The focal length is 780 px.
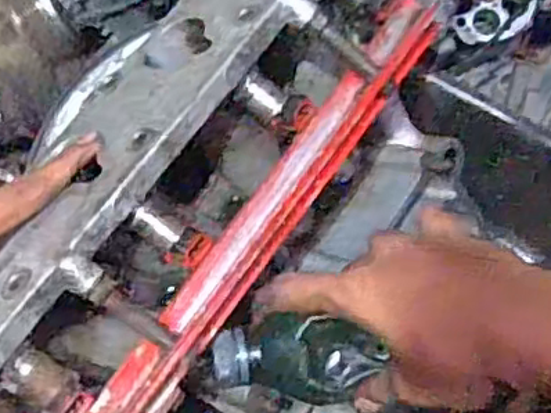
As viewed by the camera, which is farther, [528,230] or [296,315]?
[528,230]

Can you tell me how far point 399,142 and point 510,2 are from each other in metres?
0.26

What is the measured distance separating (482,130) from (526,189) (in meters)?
0.05

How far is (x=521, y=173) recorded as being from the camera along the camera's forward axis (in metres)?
0.53

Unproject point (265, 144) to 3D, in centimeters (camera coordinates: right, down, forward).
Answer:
(-0.6, -3.8, 48.5)

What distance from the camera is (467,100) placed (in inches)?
21.34

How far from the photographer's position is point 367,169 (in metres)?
0.55

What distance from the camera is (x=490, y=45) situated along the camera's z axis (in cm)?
74.0

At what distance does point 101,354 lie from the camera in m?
0.42

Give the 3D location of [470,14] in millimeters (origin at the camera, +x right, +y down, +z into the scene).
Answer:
(182, -179, 736)

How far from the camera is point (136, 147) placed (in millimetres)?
399

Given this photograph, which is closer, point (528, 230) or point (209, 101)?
point (209, 101)

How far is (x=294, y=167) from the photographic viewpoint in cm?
42.3

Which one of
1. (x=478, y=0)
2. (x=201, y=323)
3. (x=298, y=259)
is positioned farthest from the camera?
(x=478, y=0)

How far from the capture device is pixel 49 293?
1.200 feet

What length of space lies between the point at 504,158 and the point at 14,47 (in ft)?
1.81

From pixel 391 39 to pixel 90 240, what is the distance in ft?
0.69

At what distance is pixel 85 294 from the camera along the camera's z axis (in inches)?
14.47

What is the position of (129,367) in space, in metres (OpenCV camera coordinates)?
(-0.071, 0.079, 0.380)

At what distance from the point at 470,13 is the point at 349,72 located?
34.4 cm

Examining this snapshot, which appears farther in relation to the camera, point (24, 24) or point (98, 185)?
point (24, 24)

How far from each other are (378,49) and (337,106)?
0.156 ft

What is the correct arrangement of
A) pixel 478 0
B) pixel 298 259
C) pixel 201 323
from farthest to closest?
1. pixel 478 0
2. pixel 298 259
3. pixel 201 323
